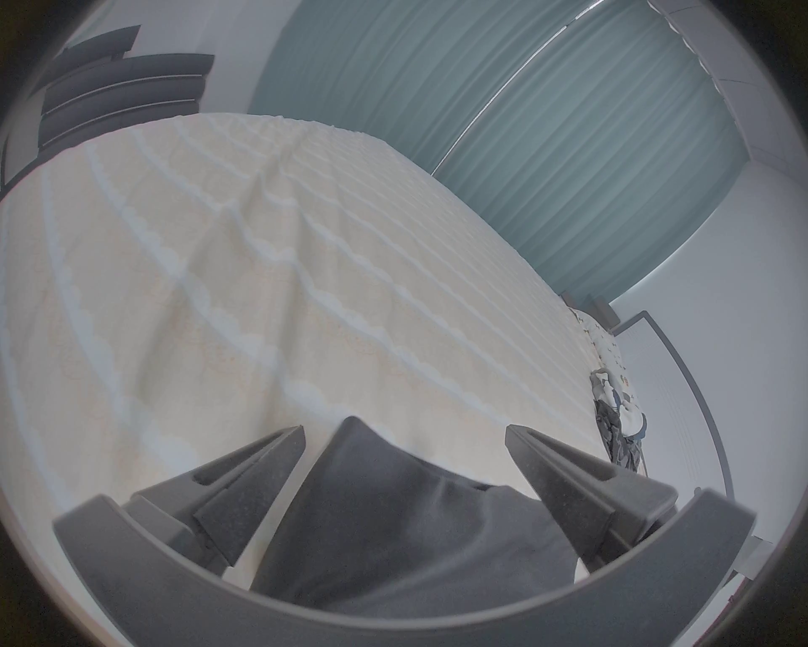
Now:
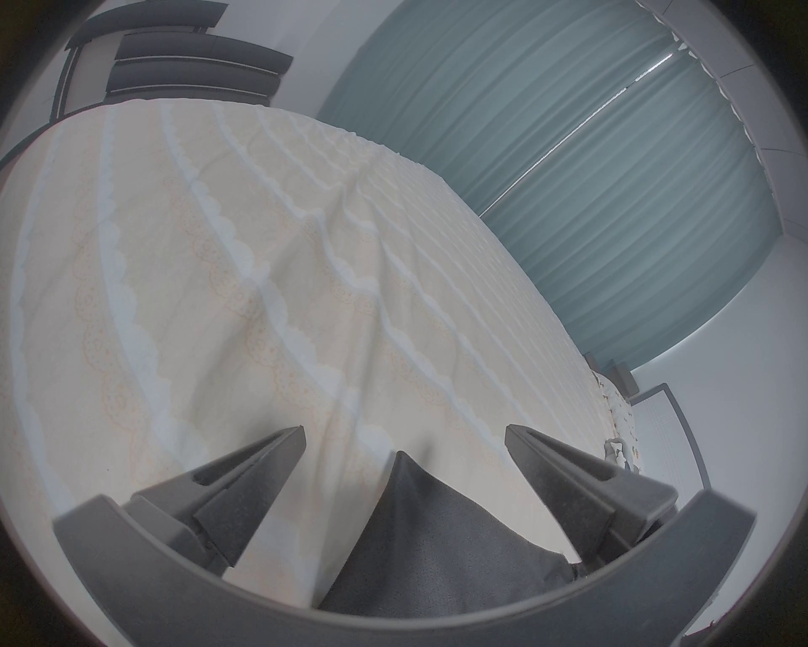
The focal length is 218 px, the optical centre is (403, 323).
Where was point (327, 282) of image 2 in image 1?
[246, 262]
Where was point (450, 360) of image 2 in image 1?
[386, 312]
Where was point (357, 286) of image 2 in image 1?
[277, 260]
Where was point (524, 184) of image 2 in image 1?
[472, 134]
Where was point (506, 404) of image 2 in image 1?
[459, 347]
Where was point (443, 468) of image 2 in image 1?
[383, 414]
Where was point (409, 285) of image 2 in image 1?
[336, 249]
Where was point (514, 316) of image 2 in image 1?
[469, 263]
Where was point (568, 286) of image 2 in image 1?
[533, 229]
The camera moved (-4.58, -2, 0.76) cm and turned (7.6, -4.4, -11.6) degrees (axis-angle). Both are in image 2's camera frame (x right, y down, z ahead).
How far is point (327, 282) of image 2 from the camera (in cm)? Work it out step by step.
In image 1: (246, 262)
Lens distortion: too large to triangulate
Depth ≈ 15.1 cm
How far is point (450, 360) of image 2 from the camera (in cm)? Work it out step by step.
In image 1: (386, 312)
Lens distortion: small
Corrected for the turn = (386, 312) rotated by (-7.6, 4.4, 11.6) degrees = (402, 339)
Parallax in x = 402 - 450 = -48 px
Pixels from centre = 402 - 403 = -1 px
Depth = (focal length * move right - pixels from centre * move ahead) / parallax = (218 * (-4.58) - (-1) * 0.76) / (-48) = (-998.44 - (-0.76)) / (-48) = -997.68 / (-48) = 20.8 cm
